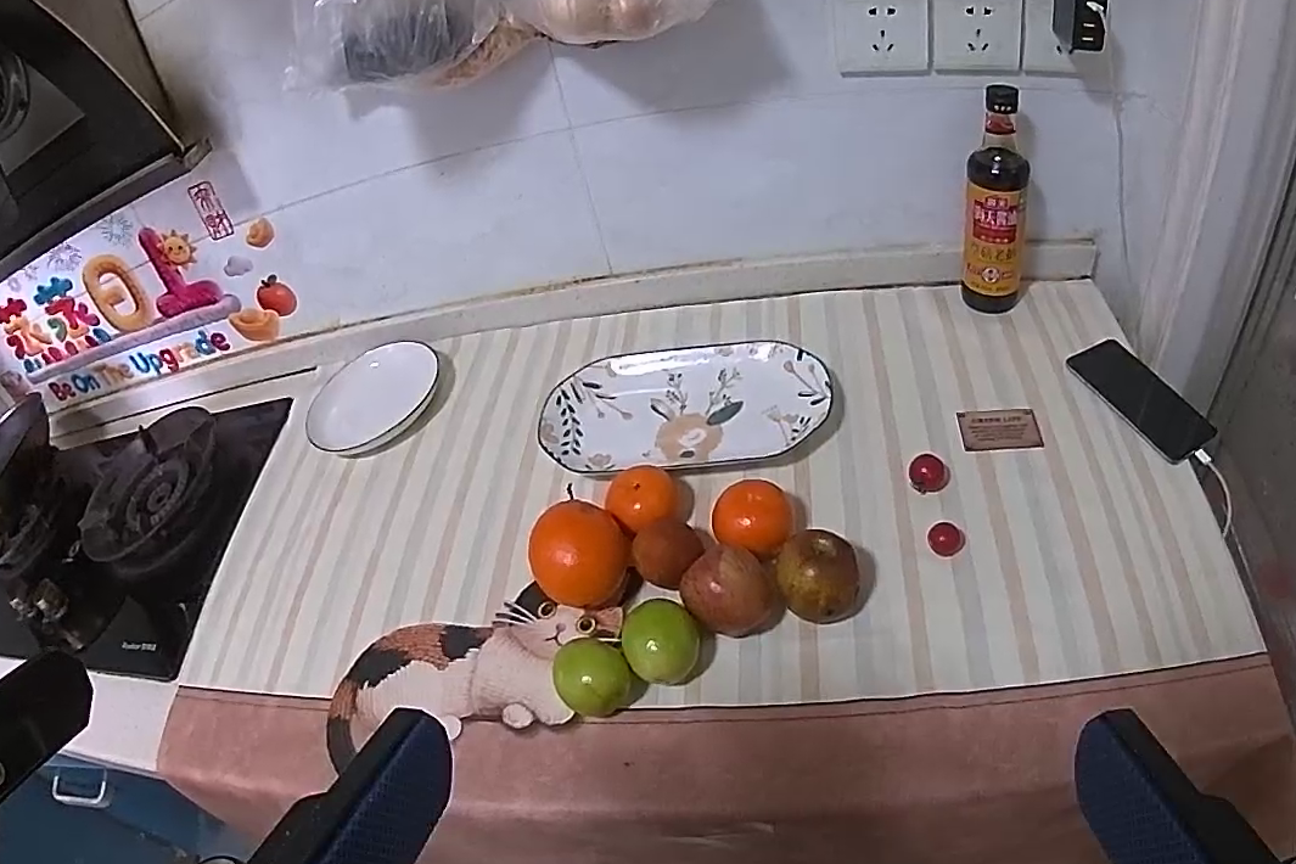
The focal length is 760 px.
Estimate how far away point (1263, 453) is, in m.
0.638
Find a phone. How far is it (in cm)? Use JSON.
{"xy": [1142, 400], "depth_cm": 65.7}
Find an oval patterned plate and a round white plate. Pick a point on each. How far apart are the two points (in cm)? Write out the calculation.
Oval patterned plate: at (689, 404), depth ≈ 71.7 cm
Round white plate: at (374, 397), depth ≈ 79.1 cm
Difference in the image plane ≈ 38.3 cm
Depth difference = 79.1 - 71.7 = 7.4 cm
Total distance = √(difference in the image plane² + depth difference²) = √(38.3² + 7.4²) = 39.0 cm
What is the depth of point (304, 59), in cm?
44.9
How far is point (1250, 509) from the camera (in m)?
0.668
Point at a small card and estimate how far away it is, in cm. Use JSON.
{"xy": [999, 428], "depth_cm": 66.5}
